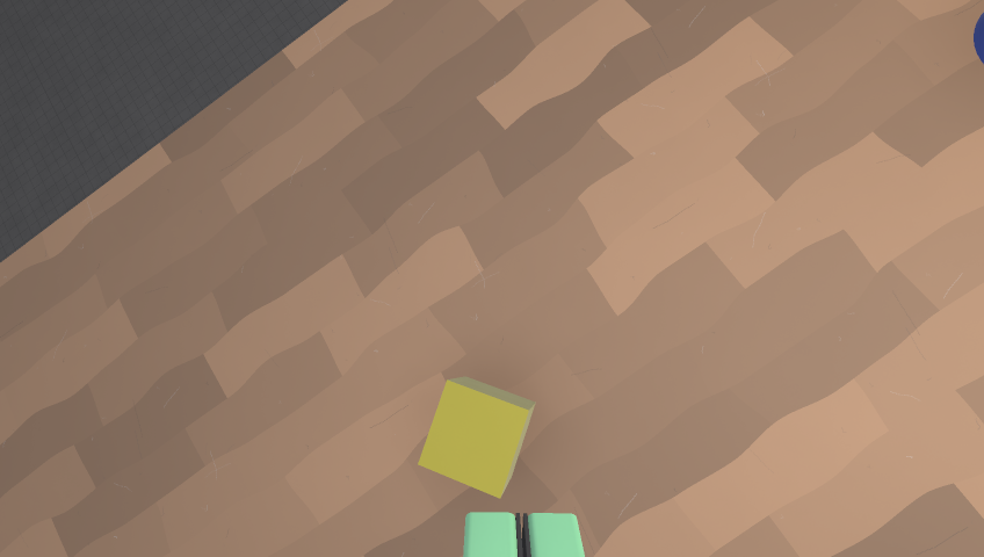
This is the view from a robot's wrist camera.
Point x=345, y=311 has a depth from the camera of 0.276 m.
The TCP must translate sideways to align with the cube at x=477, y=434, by 0.013 m to the left.
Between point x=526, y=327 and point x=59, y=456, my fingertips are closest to point x=526, y=327.
